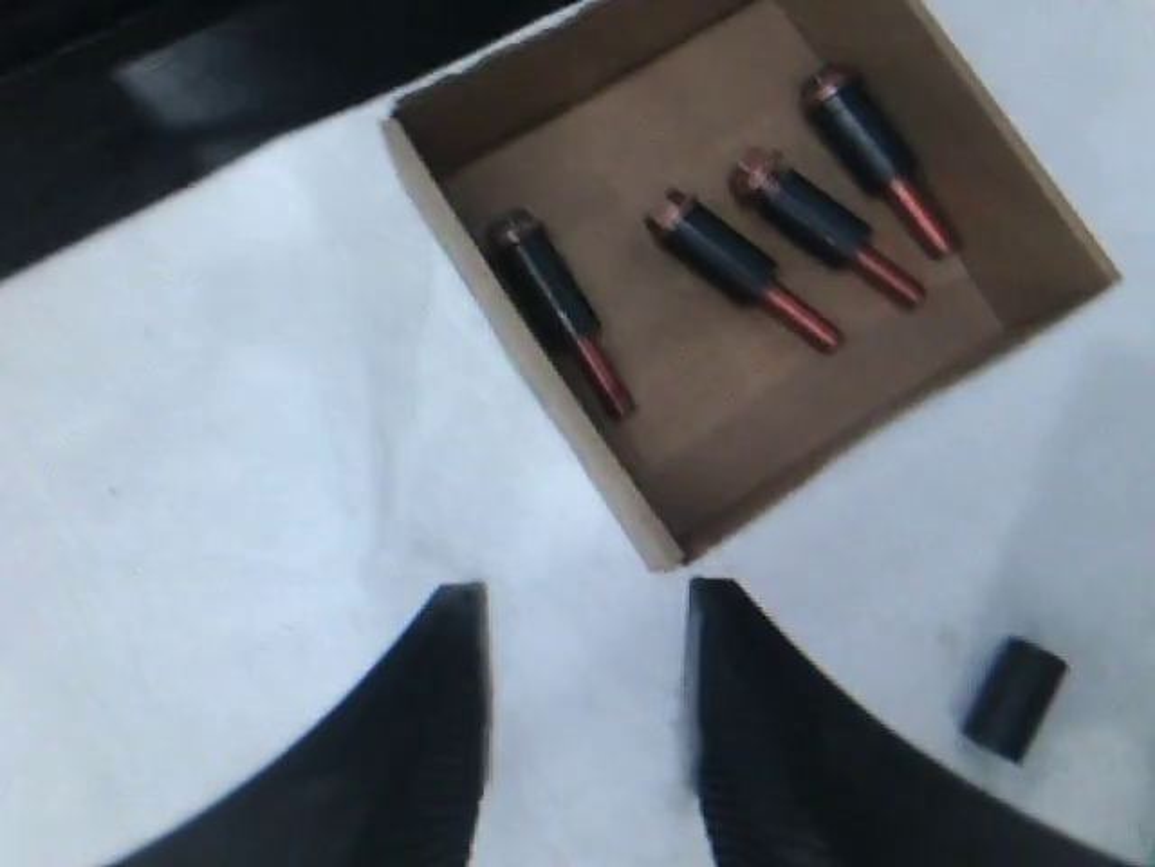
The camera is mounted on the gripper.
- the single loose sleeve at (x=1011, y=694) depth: 10 in
